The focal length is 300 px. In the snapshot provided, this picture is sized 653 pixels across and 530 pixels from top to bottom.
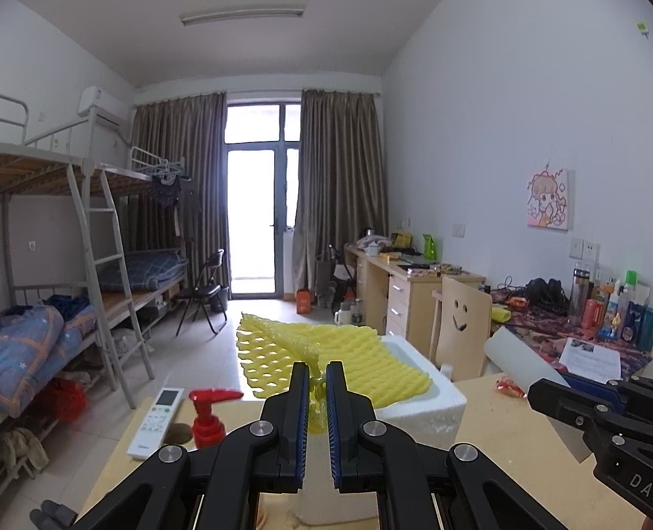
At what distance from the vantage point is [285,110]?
352.8cm

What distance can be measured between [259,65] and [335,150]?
61.26 inches

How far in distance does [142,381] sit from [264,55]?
362.5 cm

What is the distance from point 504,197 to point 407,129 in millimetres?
1734

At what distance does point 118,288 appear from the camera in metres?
2.304

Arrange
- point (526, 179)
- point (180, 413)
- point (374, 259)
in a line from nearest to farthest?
point (180, 413) → point (526, 179) → point (374, 259)

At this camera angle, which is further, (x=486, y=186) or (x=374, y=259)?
(x=374, y=259)

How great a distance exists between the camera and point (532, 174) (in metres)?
1.264

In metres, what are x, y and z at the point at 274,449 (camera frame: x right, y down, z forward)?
(-0.014, 0.051, 0.070)

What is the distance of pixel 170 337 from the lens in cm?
241.1

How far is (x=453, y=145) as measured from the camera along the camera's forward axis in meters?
2.050

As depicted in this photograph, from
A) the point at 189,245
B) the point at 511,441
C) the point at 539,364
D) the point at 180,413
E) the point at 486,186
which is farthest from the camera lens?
the point at 189,245

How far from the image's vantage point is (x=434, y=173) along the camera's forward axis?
7.956 feet

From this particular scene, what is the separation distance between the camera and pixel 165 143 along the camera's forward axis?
3.190 m

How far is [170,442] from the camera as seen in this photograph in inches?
13.43

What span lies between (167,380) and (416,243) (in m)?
2.498

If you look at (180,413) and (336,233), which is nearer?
(180,413)

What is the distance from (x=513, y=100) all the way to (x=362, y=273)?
1995mm

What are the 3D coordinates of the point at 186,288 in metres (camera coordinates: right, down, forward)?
(-1.693, 0.252, 3.288)

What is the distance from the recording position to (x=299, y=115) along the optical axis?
356.2 cm

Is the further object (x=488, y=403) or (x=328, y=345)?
(x=488, y=403)

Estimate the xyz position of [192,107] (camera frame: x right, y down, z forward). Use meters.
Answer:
(-1.706, -2.111, 3.184)

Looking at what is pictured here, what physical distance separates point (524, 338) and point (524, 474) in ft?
1.931
